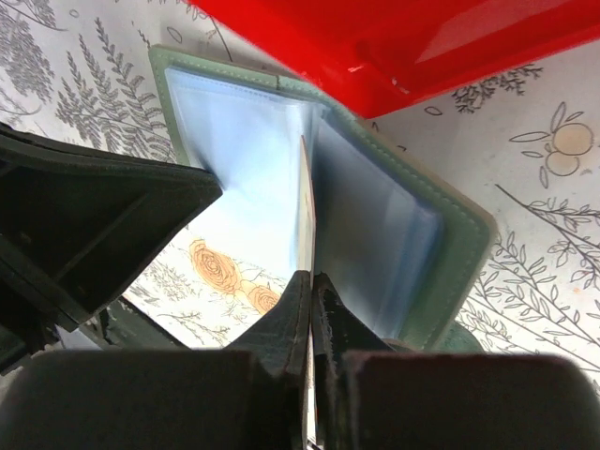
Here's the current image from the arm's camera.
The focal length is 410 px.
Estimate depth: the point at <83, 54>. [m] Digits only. 0.213
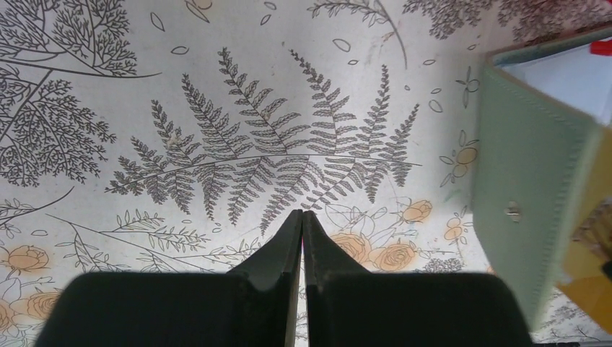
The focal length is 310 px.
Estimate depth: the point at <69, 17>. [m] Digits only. 0.112
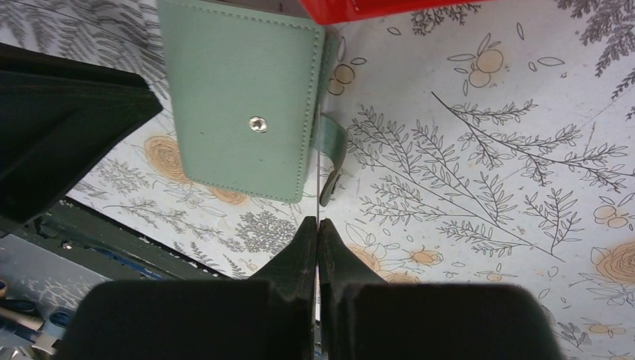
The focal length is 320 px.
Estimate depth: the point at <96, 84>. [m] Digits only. 0.137
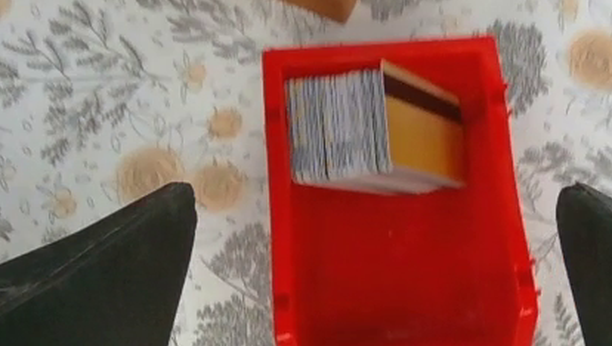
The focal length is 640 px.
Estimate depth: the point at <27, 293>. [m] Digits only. 0.089
